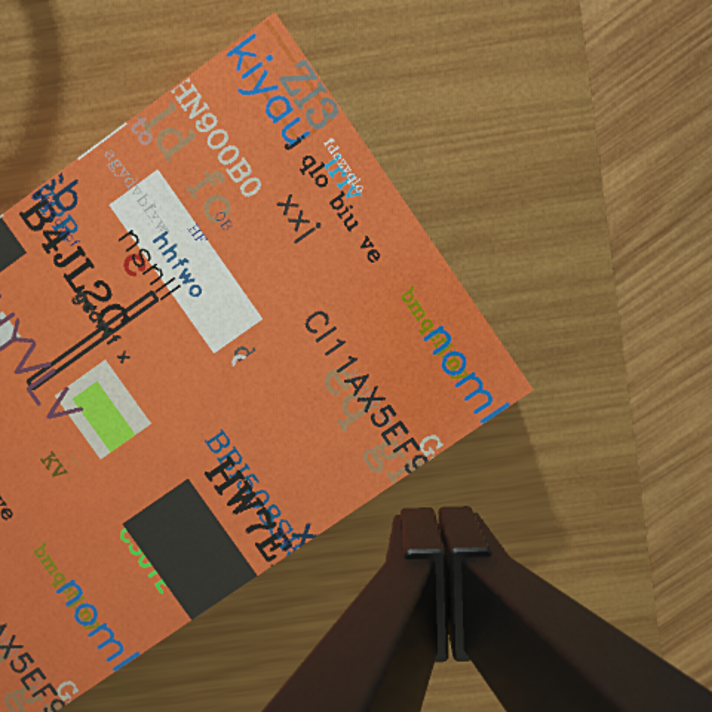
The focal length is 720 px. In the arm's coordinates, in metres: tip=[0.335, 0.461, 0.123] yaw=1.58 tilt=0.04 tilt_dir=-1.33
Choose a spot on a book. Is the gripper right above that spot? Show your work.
Book: at (174, 376)
Where the gripper would land: (423, 444)
Error right in the image ≈ -0.079 m
Error up in the image ≈ 0.031 m
Image right, in the arm's axes = (cos(yaw), sin(yaw)) = (cos(1.58), sin(1.58)) = (-0.009, 1.000)
Image up, in the arm's axes = (-sin(yaw), cos(yaw)) = (-1.000, -0.009)
Move = error right × image right + error up × image up = -0.079 × (-0.009, 1.000) + 0.031 × (-1.000, -0.009) = (-0.030, -0.079) m
Target = tip + move = (0.335, 0.461) + (-0.030, -0.079) = (0.305, 0.382) m
Distance to move = √((-0.030)² + (-0.079)²) = 0.085 m
Lined up (within 0.02 m)? 0.085 ≥ 0.02, so no
